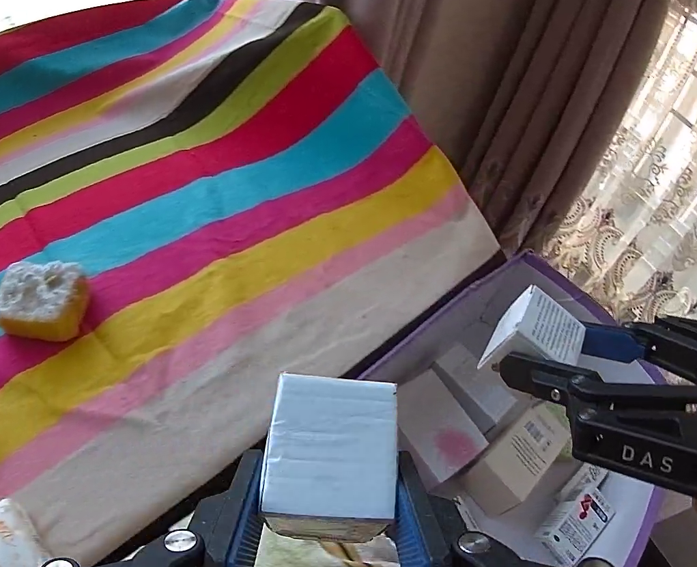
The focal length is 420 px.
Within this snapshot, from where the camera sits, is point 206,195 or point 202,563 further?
point 206,195

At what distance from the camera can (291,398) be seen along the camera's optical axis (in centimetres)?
10.7

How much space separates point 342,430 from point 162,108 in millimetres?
492

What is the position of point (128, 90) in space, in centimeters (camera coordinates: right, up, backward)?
(-28.3, 27.0, -46.6)

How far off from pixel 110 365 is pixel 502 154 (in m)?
0.97

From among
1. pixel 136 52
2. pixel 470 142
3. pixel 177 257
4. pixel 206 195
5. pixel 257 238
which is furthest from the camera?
pixel 470 142

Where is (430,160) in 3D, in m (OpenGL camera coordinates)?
(0.087, 0.133, -0.433)

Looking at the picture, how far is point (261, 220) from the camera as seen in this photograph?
1.138 ft

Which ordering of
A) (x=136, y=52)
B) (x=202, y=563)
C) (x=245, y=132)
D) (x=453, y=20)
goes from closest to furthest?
(x=202, y=563)
(x=245, y=132)
(x=136, y=52)
(x=453, y=20)

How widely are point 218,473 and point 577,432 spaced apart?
173 mm

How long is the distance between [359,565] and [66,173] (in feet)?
1.41

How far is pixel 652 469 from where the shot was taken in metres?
0.10

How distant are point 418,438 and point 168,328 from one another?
207mm

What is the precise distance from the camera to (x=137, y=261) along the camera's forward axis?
28.6 cm

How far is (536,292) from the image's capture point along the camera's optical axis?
20.8cm

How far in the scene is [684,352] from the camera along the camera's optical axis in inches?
6.32

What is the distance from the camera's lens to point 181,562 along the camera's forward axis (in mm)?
59

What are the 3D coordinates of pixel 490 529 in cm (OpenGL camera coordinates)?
(12.8, -20.8, -30.6)

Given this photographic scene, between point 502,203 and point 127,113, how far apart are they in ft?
2.82

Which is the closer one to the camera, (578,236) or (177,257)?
(177,257)

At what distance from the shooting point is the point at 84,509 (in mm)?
161

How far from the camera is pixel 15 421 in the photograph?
178 millimetres
